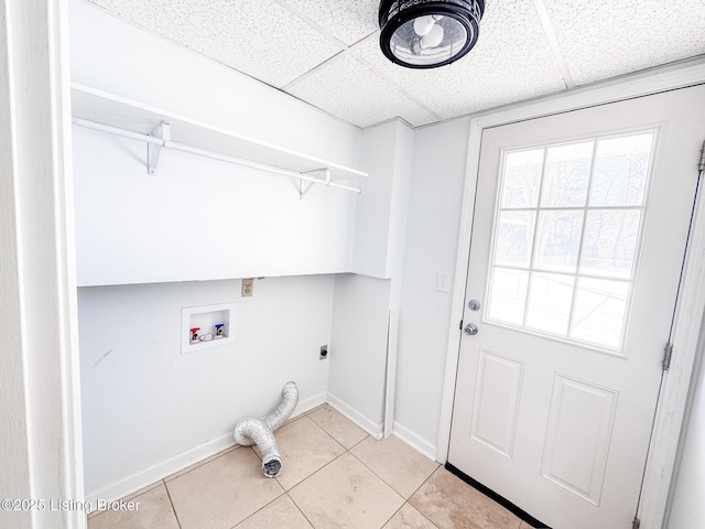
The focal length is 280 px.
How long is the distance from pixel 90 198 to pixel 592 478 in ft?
8.22

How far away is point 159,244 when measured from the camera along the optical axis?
4.23 ft

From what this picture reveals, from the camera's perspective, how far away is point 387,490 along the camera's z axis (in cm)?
161

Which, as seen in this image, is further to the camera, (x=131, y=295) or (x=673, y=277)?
(x=131, y=295)

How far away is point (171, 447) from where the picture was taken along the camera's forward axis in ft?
5.27

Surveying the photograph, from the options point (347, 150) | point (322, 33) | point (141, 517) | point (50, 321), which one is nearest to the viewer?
point (50, 321)

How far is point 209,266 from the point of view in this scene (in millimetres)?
1451

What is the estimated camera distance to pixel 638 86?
1178mm

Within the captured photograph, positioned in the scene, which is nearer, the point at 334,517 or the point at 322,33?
the point at 322,33

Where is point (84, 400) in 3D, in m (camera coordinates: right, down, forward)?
(-1.27, 0.64, 1.33)

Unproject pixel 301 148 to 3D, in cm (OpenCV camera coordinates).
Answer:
(-31, -71, 171)

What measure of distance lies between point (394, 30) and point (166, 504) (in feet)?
7.55

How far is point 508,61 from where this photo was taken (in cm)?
116

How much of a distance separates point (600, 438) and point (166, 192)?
7.53ft

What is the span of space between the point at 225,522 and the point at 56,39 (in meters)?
1.85

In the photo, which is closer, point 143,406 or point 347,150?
point 143,406

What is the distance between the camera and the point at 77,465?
40 cm

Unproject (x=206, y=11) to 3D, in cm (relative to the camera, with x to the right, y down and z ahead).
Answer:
(-53, -92, 103)

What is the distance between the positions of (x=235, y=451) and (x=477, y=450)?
1.50m

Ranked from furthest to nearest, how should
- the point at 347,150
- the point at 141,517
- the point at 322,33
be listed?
1. the point at 347,150
2. the point at 141,517
3. the point at 322,33

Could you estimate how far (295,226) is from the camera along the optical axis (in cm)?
178

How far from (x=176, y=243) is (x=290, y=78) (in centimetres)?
100

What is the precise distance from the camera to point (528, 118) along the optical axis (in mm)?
1469
